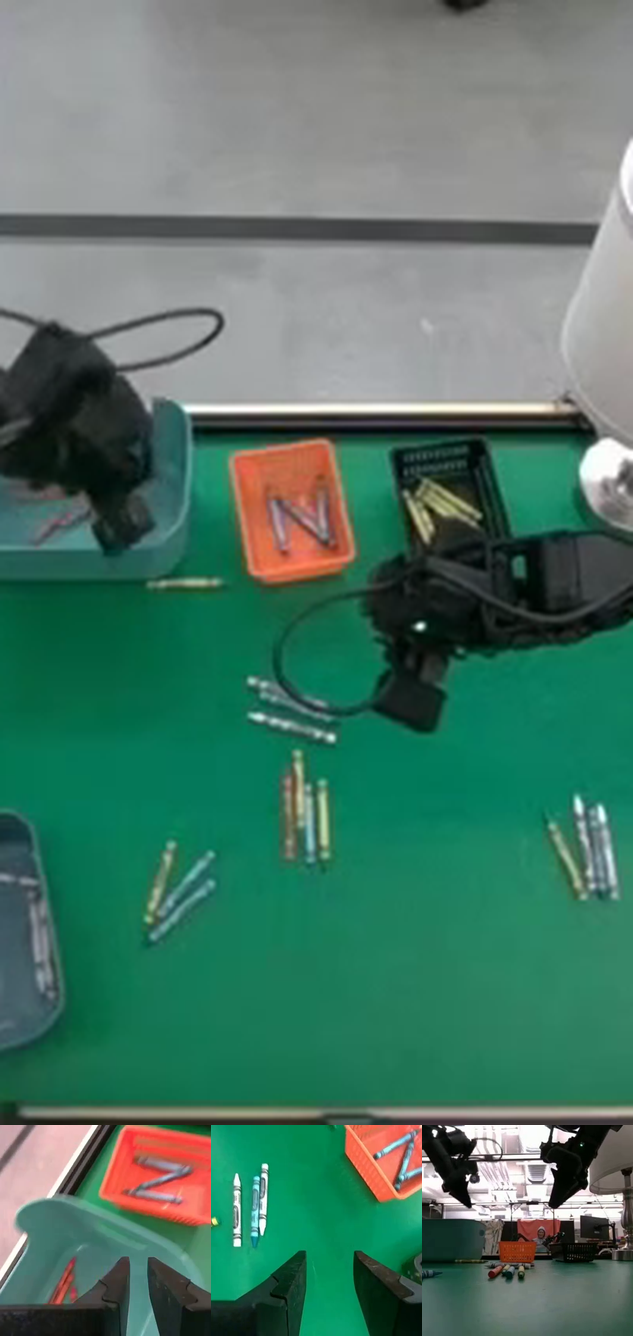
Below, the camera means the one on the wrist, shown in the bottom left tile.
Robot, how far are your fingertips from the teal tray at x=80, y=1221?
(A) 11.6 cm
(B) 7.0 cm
(A)
